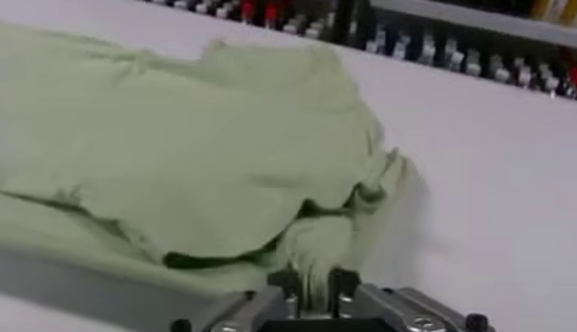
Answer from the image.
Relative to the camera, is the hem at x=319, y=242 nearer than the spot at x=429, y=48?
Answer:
yep
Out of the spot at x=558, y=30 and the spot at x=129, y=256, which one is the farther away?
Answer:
spot at x=558, y=30
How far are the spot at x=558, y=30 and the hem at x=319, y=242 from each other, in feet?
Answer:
3.9
